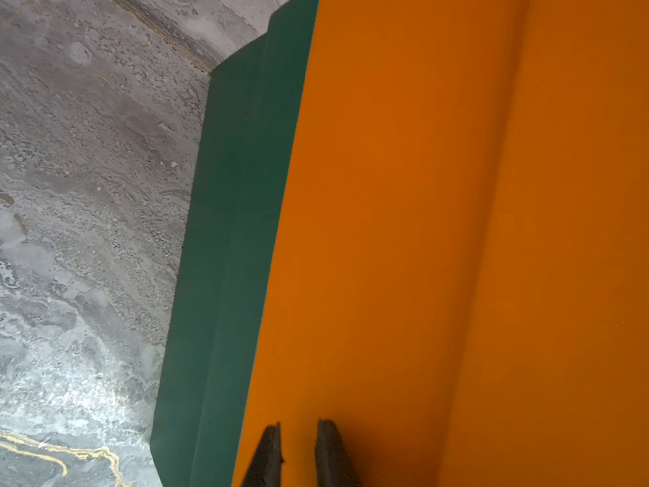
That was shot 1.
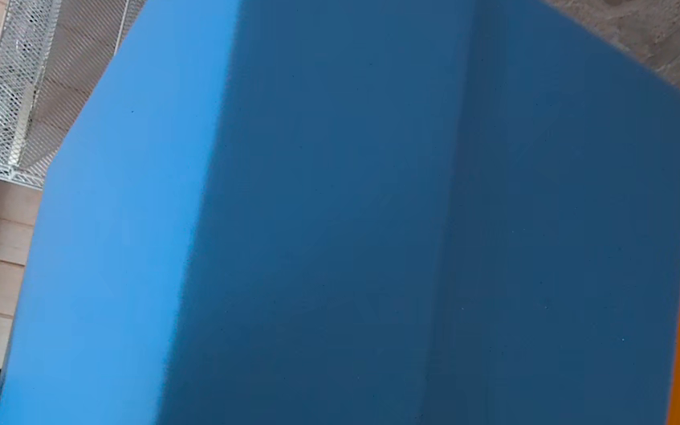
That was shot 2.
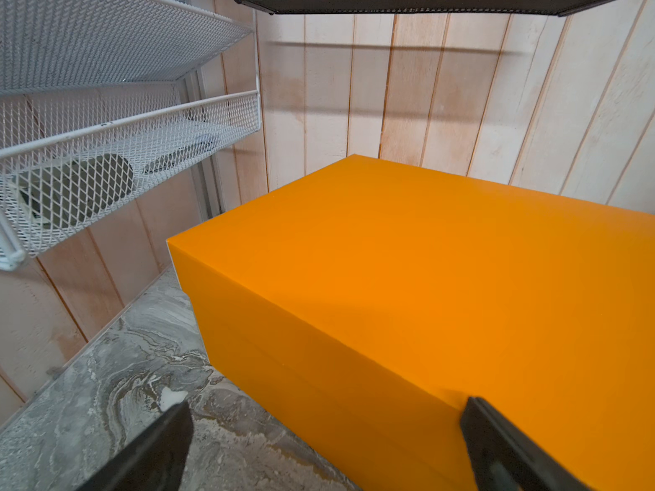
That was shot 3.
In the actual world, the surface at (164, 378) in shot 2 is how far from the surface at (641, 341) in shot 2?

About 9.9 centimeters.

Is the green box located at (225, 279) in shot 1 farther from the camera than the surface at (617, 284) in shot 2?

Yes.

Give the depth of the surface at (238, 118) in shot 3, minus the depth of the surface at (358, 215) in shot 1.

26.8 centimeters.

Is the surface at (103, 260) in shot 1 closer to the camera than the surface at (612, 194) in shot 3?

Yes.

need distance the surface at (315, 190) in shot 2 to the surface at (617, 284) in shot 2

About 7.4 centimeters.

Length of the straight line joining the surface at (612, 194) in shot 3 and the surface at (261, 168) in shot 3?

About 52.7 centimeters.

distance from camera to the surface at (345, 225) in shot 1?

About 9.8 centimeters.

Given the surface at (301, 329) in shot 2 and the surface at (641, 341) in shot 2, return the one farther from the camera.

The surface at (641, 341) in shot 2.

